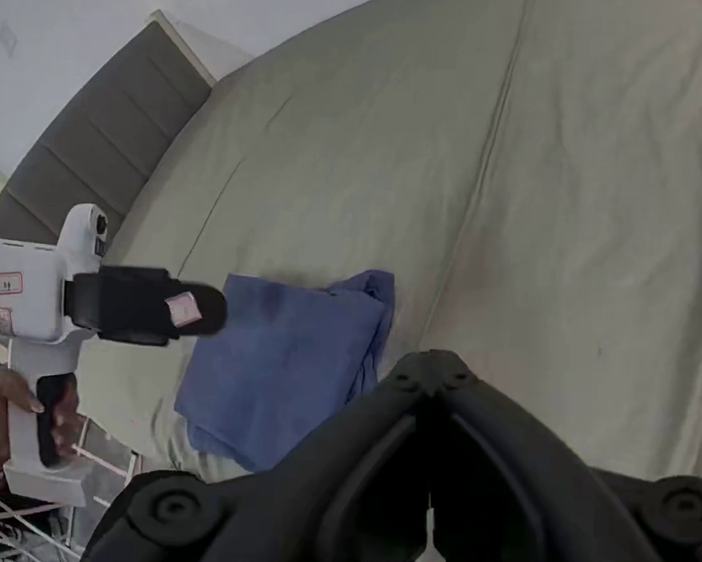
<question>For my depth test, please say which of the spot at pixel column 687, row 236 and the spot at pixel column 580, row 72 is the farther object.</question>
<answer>Between the spot at pixel column 687, row 236 and the spot at pixel column 580, row 72, the greater distance from the camera belongs to the spot at pixel column 580, row 72.</answer>
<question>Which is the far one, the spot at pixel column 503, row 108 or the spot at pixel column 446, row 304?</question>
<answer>Between the spot at pixel column 503, row 108 and the spot at pixel column 446, row 304, the object deeper in the scene is the spot at pixel column 503, row 108.</answer>
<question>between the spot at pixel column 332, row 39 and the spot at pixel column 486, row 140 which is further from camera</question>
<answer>Between the spot at pixel column 332, row 39 and the spot at pixel column 486, row 140, the greater distance from the camera belongs to the spot at pixel column 332, row 39.</answer>
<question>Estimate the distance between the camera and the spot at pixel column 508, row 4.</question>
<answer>From the lens, the spot at pixel column 508, row 4 is about 48.4 cm away.</answer>
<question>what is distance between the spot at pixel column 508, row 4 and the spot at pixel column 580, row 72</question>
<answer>The Euclidean distance from the spot at pixel column 508, row 4 to the spot at pixel column 580, row 72 measures 28.7 cm.</answer>
